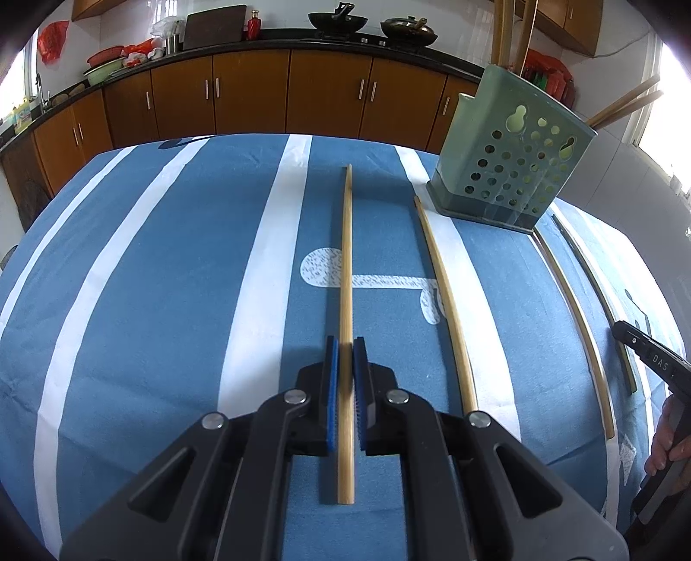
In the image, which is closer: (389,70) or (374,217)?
(374,217)

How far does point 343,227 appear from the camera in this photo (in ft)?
0.628

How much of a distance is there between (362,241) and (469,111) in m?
0.142

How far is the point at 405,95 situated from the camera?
41.47 inches

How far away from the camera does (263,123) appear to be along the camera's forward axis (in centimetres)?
113.6

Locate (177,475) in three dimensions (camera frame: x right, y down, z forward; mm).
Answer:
(-44, 51, 45)

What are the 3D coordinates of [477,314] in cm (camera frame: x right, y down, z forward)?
(8.8, 2.2, 16.0)

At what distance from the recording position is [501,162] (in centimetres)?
18.1

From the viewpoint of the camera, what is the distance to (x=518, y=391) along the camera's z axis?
12.7 centimetres

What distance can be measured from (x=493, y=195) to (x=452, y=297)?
0.124 m

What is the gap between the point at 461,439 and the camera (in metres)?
0.065

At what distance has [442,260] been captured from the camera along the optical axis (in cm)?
18.8

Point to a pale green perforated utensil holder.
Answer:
(514,173)

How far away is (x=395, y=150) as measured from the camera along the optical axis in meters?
0.301

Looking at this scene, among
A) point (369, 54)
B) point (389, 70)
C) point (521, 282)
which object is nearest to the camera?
point (521, 282)

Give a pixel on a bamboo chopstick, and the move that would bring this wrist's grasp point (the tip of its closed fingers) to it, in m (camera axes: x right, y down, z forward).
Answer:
(347,259), offset (0.002, -0.049, 0.039)

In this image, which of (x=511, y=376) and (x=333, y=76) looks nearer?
(x=511, y=376)

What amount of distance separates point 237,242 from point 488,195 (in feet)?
0.710

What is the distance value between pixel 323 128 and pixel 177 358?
1358 mm
